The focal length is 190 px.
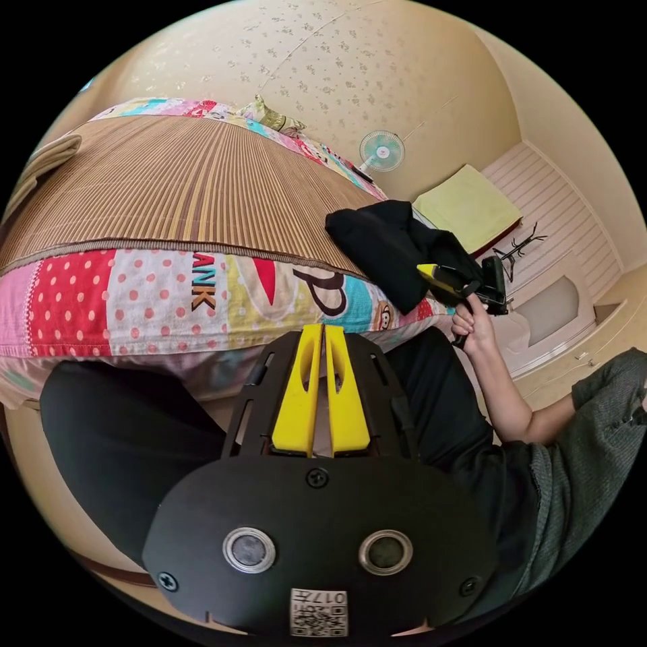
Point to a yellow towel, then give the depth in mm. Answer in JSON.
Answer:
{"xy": [465, 209], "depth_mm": 1708}

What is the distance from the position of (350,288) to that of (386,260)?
0.100 m

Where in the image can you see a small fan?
(381, 149)

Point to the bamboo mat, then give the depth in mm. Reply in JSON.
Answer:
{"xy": [202, 182], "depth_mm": 226}

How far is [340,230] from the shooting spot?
1.105 feet

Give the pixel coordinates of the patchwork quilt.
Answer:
[135,296]

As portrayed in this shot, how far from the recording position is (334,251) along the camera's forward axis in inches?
13.72

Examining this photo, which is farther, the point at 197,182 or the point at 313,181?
the point at 313,181

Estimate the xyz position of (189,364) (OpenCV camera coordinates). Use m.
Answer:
(-0.154, 0.039, 0.183)

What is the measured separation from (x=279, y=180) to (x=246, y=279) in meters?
0.363

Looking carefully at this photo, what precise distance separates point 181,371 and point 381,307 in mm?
348

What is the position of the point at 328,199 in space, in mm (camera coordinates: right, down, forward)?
(10, -412, 520)

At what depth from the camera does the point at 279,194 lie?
0.339 m

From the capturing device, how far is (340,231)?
1.106ft

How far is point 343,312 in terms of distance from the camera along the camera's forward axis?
294mm

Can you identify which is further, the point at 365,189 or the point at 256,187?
the point at 365,189

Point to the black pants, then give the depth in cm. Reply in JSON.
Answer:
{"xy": [384, 246], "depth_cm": 32.9}

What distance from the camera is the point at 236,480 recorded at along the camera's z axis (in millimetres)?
43

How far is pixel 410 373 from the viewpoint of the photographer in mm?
497

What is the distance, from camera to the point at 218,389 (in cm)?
26.5

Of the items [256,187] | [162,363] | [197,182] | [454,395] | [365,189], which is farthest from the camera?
[365,189]

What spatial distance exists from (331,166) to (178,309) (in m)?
1.275
